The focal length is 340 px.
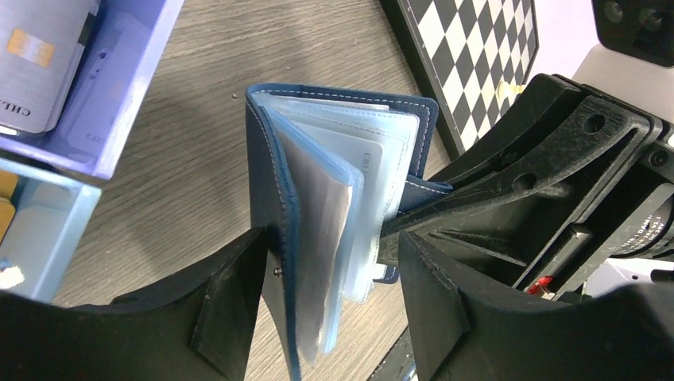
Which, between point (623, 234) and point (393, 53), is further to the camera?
point (393, 53)

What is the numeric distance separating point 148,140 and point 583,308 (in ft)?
0.584

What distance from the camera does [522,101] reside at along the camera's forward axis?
16.2 cm

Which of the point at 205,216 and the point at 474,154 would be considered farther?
the point at 205,216

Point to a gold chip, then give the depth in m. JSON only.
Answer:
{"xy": [32, 59], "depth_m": 0.118}

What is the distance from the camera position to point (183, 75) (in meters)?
0.173

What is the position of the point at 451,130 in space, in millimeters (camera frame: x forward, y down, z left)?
(367, -65, -122)

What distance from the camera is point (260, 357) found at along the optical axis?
0.780ft

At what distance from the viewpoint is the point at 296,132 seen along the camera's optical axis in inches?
4.74

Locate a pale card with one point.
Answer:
(375, 171)

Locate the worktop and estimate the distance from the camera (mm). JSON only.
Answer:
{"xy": [191, 159], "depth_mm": 182}

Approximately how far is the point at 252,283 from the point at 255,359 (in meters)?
0.142

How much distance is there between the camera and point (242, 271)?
110 mm

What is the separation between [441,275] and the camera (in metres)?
0.090

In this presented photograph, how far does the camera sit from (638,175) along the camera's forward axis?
0.448 ft

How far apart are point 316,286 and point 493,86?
0.420m

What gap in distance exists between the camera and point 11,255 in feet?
0.340

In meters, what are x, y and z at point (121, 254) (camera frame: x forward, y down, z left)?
(0.163, 0.030, 0.104)

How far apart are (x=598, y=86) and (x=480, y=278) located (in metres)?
0.131
